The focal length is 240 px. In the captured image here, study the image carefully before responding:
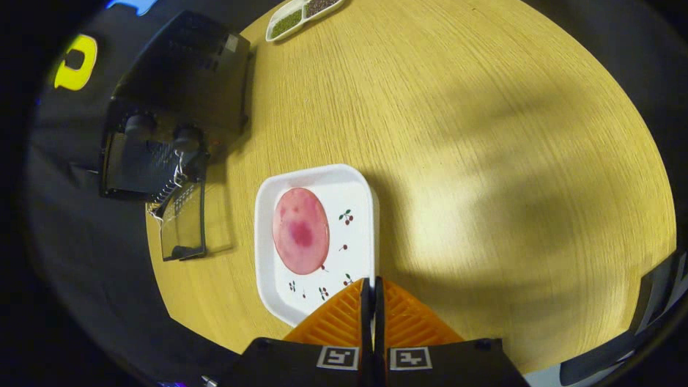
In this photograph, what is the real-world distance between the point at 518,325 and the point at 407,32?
0.317 metres

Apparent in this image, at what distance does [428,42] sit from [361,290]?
0.244 m

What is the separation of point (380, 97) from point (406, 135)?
0.052 metres

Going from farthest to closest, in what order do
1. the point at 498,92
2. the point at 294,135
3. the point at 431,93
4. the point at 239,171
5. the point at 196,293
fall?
the point at 196,293, the point at 239,171, the point at 294,135, the point at 431,93, the point at 498,92

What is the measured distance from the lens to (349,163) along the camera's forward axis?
0.205 m

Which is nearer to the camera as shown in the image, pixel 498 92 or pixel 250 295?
pixel 498 92

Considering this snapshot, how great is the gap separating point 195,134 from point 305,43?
206 mm

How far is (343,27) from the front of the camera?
0.801 ft

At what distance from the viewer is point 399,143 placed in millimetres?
181

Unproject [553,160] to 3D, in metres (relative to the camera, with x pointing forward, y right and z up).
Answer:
(0.113, 0.137, 0.026)

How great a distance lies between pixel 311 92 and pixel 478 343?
11.12 inches

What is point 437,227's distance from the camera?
6.15 inches

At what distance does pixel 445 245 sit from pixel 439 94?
0.438 feet

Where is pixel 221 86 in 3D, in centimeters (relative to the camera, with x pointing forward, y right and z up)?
(26.6, -17.3, 16.3)

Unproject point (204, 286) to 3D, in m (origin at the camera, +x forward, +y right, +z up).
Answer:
(0.352, -0.260, -0.189)

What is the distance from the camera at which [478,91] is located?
14.7 cm

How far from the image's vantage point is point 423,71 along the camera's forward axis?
0.575 feet

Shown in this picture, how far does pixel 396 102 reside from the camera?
0.613ft

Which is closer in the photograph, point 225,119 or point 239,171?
point 225,119

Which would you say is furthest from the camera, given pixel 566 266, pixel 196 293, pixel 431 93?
pixel 196 293

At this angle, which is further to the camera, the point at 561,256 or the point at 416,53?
the point at 416,53

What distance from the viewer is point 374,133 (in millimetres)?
195

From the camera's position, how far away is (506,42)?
0.428ft
